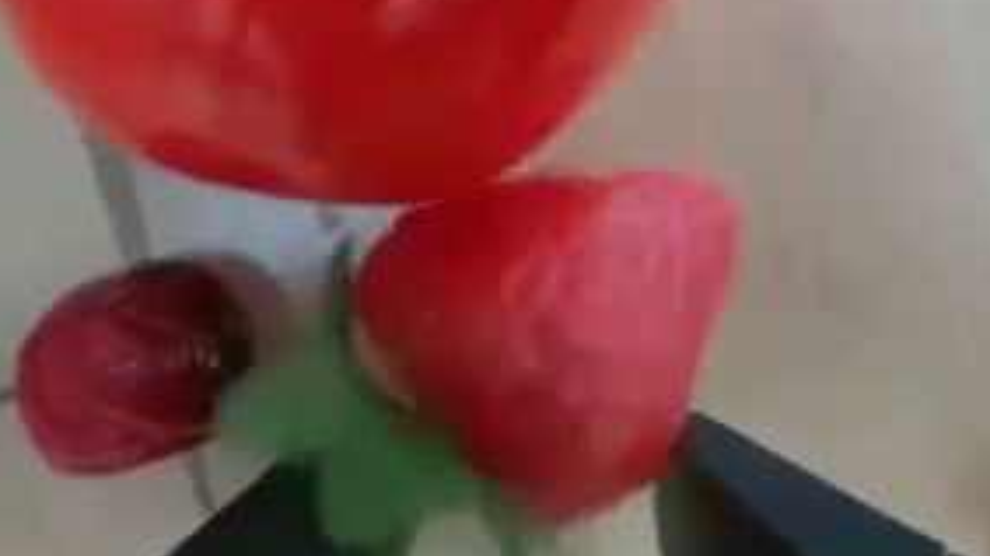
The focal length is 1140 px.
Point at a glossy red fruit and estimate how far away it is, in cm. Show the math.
Location: (540, 288)
Edge pixels: (545, 176), (545, 515)
Apparent size = 515 - 176 = 339 px
True size ~ 2.9 cm
Distance from the camera = focal length * true size / apparent size = 1140 * 2.9 / 339 = 9.8 cm
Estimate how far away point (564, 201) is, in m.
0.095
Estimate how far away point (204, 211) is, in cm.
12.0
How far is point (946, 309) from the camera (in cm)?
11.7
